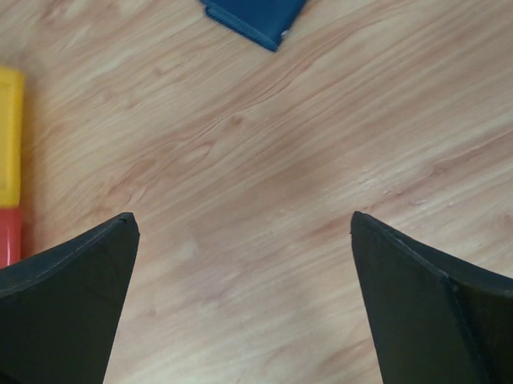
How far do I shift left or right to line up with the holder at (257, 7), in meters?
Best guess: 0.016 meters to the right.
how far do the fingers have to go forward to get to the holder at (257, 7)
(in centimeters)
About 20.4 centimeters, forward only.
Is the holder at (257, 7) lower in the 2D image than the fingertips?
No.
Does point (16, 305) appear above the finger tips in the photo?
No.
